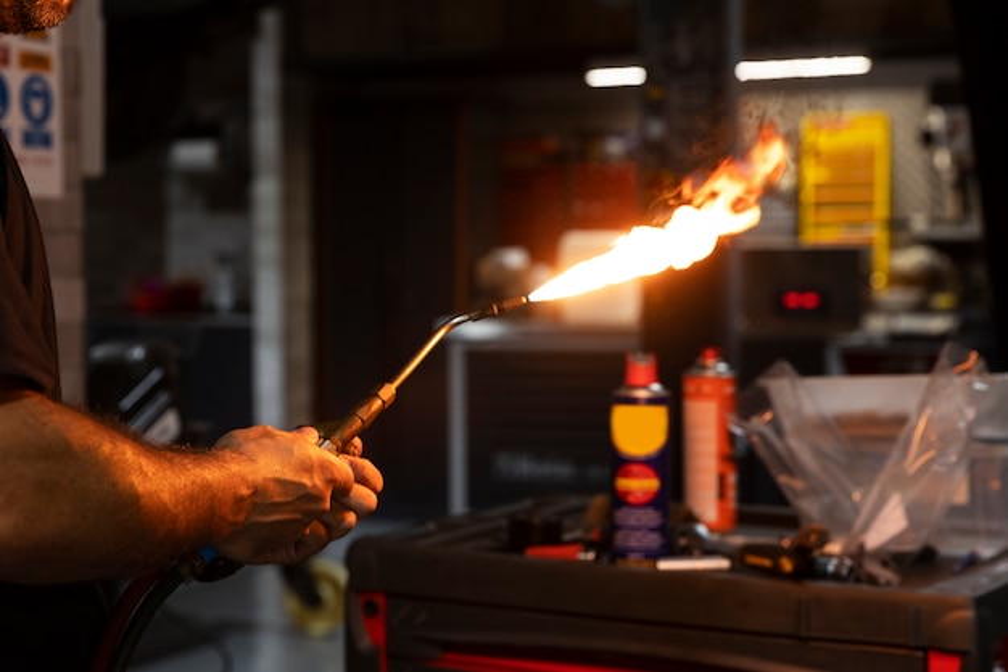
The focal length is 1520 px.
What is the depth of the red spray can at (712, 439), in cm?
228.7
